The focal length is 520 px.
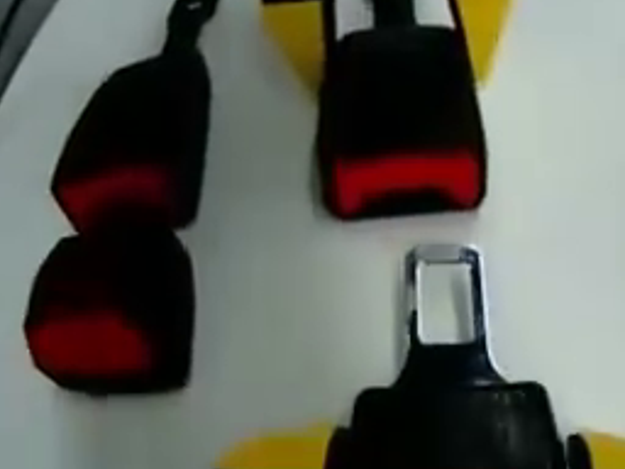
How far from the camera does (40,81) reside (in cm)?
26.1

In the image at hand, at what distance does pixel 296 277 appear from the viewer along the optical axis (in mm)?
162

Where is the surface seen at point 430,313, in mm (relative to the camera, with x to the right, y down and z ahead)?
(34, 23, 145)

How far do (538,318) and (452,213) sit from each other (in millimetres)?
44

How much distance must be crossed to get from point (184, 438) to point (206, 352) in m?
0.027

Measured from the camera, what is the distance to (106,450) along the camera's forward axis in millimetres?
144

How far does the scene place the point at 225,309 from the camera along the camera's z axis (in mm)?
162

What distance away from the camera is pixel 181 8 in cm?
25.5

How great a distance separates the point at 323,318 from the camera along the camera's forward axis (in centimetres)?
15.3

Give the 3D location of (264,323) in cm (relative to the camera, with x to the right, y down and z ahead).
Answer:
(-1.5, 2.7, 15.6)

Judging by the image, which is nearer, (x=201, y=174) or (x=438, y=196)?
(x=438, y=196)

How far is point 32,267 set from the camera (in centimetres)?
18.9

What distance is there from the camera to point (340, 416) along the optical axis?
0.137 m

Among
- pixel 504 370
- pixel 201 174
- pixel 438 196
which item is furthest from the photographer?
pixel 201 174

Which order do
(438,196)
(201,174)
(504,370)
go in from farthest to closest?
(201,174) → (438,196) → (504,370)

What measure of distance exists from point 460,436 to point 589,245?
79 mm

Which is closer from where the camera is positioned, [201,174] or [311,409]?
[311,409]

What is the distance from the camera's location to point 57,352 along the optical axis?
0.138m

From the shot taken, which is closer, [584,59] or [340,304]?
[340,304]

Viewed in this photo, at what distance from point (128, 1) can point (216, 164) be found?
0.169 meters

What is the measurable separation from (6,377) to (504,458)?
17.1 centimetres

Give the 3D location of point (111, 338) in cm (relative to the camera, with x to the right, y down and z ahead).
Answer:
(-5.7, 2.8, 13.4)

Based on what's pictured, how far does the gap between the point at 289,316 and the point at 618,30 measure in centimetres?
19.3
